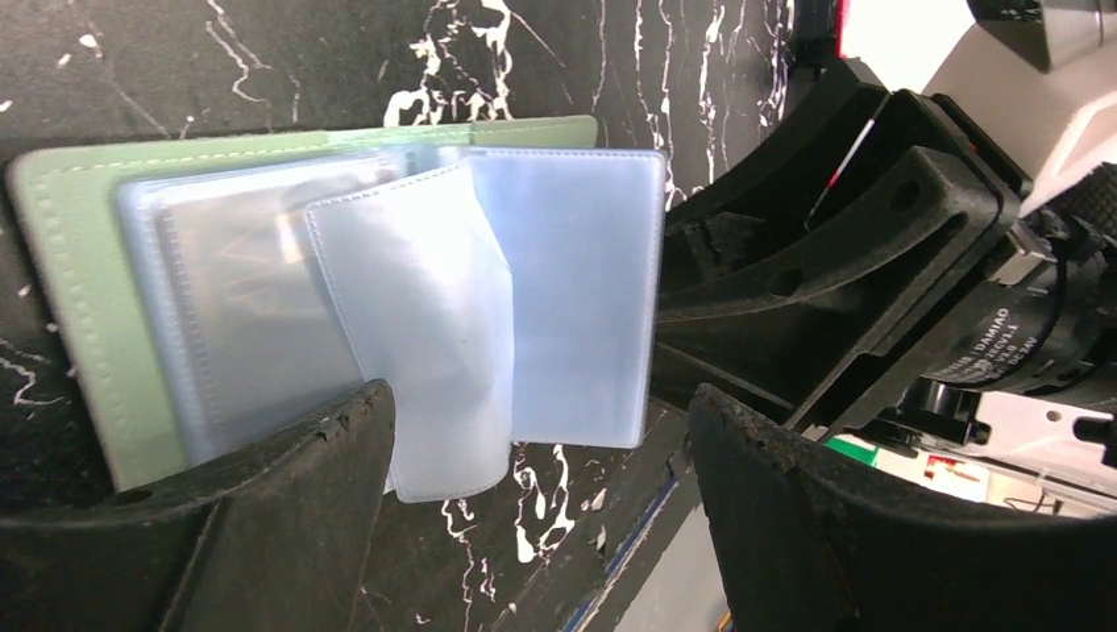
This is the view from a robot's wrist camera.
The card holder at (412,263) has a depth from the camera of 0.135m.
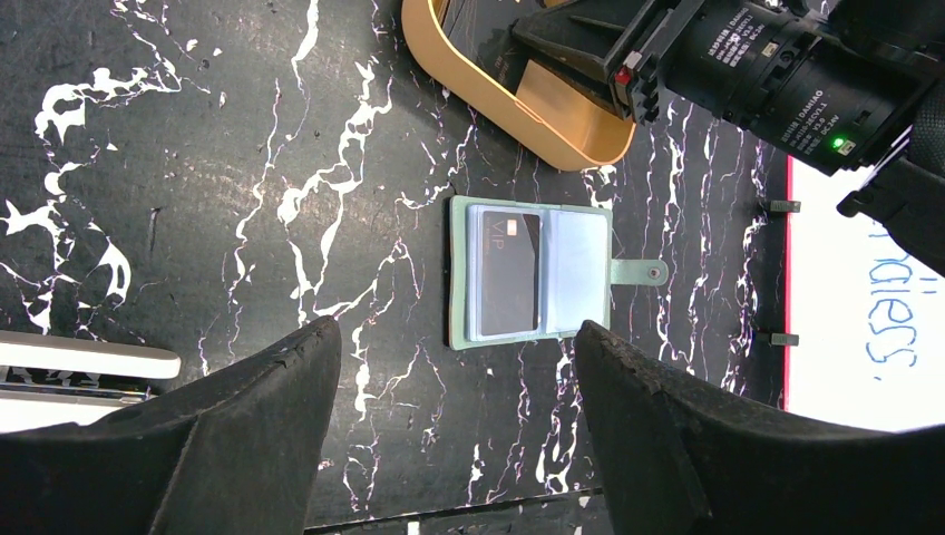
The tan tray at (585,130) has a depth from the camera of 0.388m.
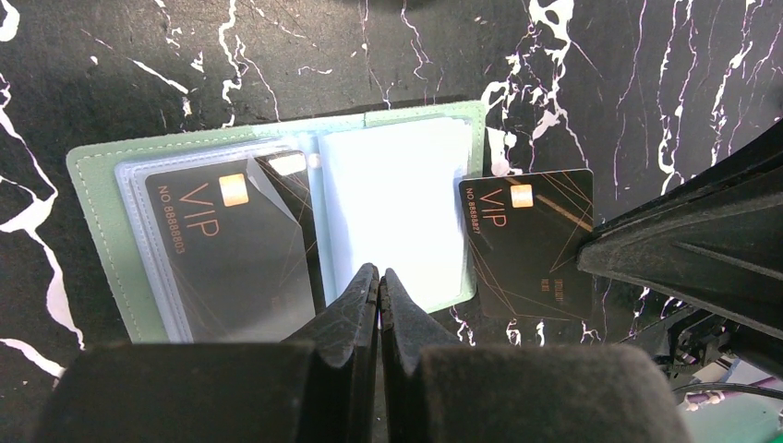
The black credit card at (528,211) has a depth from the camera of 0.174m.
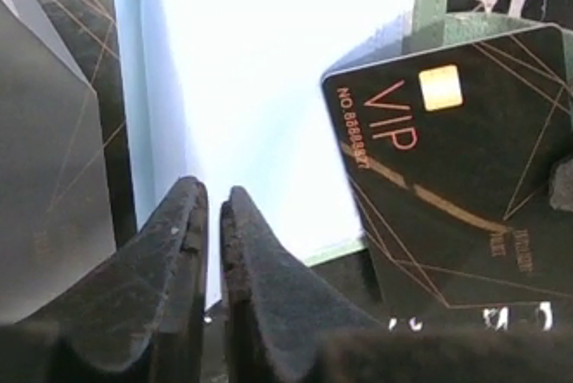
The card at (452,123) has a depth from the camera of 0.177m.
